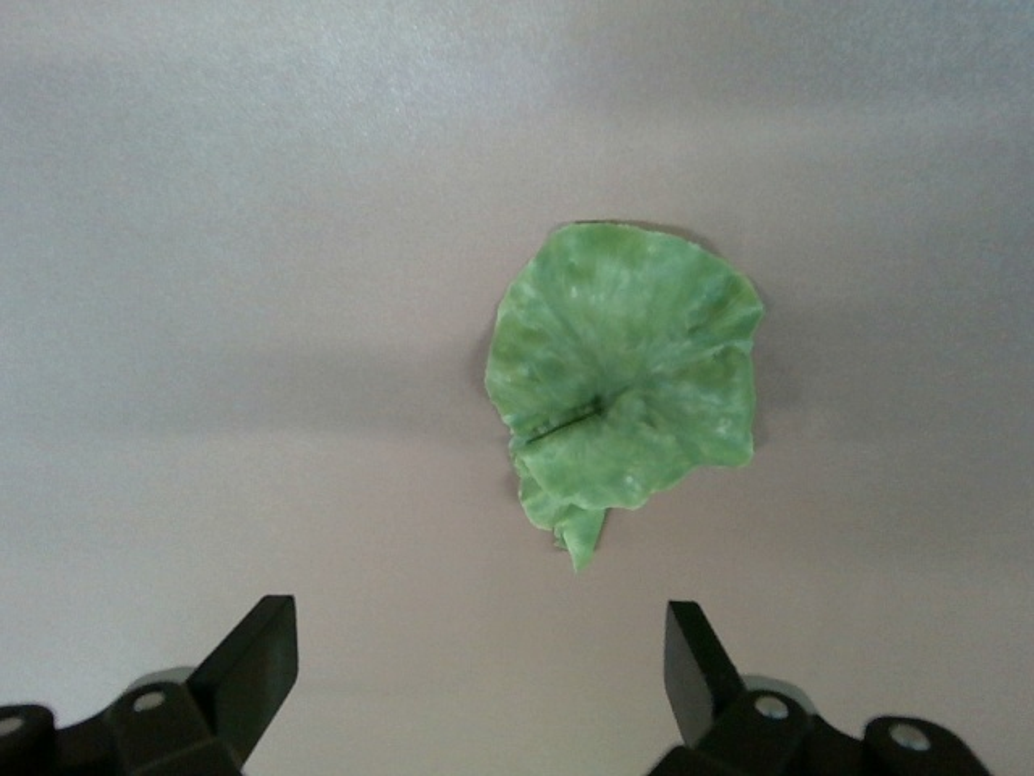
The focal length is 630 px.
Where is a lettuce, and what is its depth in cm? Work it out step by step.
Location: (630, 380)
Opposite edges: (509, 437), (750, 283)
Span in pixels = sqrt((750 - 509)^2 + (437 - 283)^2) = 286 px
Physical span ≈ 10.8 cm
Depth = focal length * physical span / span in pixels = 630 * 10.8 / 286 = 23.8 cm
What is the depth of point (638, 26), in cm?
18.5
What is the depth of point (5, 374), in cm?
27.5
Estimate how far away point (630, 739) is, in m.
0.343
